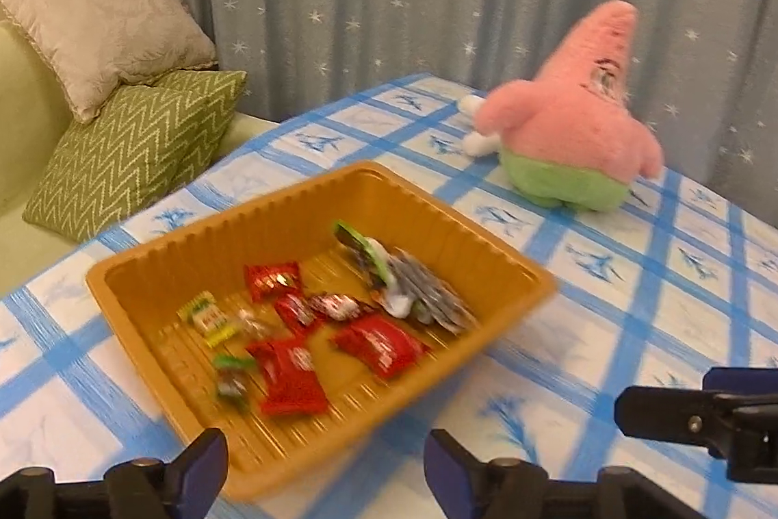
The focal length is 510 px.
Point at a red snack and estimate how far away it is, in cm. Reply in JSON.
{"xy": [284, 361], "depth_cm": 33.7}
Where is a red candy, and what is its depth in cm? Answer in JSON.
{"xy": [265, 281], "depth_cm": 40.8}
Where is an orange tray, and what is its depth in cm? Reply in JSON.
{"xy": [139, 287], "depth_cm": 36.1}
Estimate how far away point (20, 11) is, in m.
0.86
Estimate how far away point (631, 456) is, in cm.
31.5
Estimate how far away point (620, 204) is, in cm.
51.7
